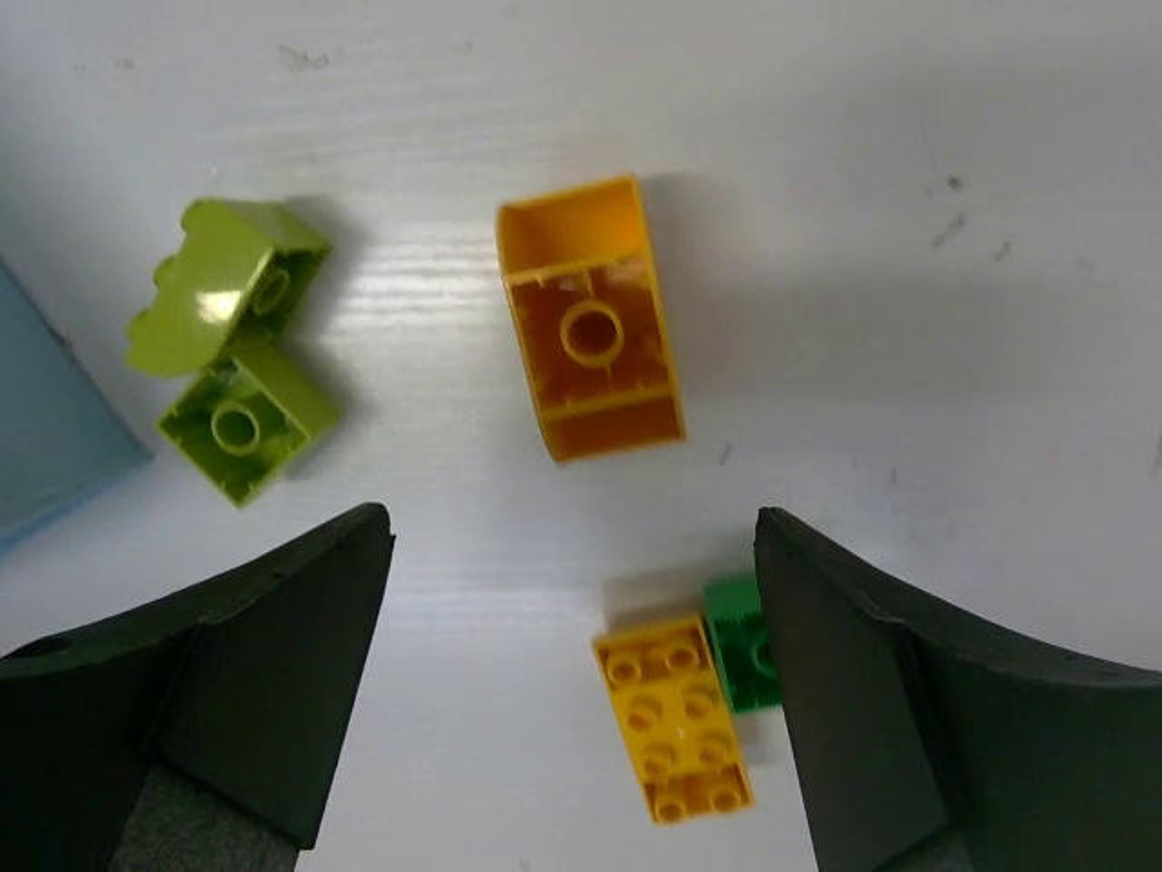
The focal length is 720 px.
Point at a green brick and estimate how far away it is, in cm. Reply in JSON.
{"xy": [732, 604], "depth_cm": 19.1}
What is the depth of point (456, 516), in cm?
21.0
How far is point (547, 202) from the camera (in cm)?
15.7
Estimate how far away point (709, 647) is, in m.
0.20
